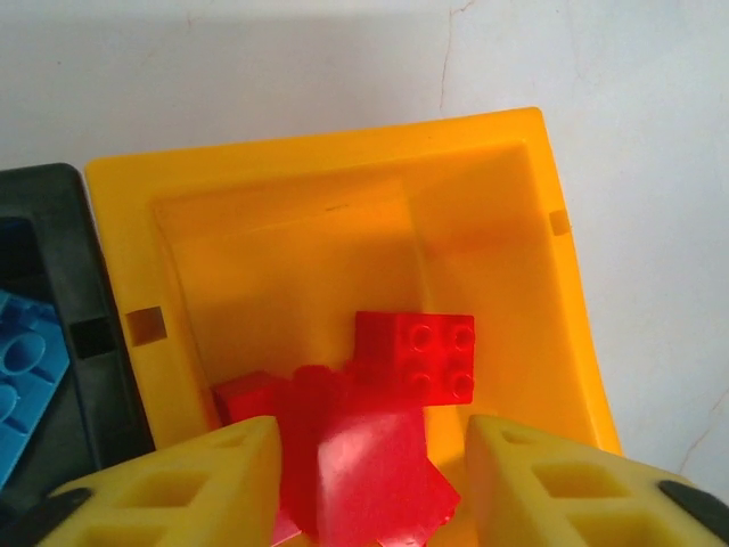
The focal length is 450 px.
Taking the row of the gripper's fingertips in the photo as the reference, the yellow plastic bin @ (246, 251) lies above it.
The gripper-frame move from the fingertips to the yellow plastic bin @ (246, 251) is 0.047 m left, 0.006 m up and 0.087 m forward.
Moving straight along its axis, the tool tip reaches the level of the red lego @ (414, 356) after 0.057 m.
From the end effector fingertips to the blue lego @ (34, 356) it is 0.106 m.
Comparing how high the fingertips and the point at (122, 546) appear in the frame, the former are higher.
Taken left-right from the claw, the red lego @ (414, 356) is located 0.015 m right.
